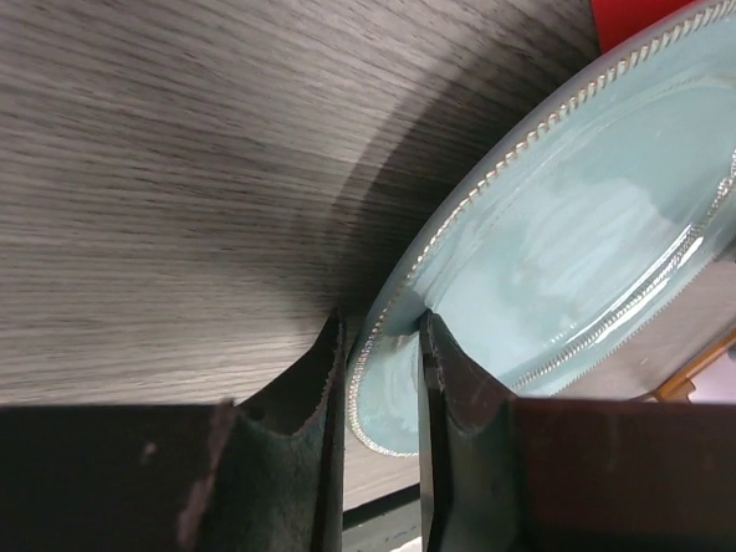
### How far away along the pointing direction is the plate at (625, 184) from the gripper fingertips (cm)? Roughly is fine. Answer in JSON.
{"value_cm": 5}

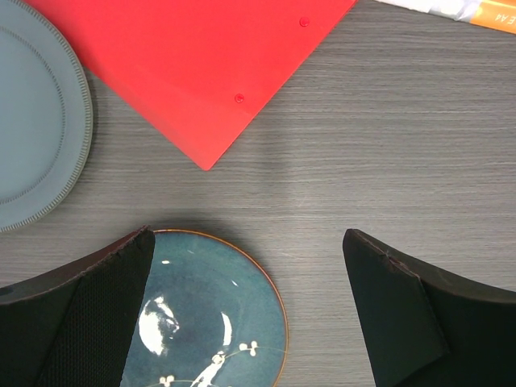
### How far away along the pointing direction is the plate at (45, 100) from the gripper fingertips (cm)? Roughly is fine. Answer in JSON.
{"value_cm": 17}

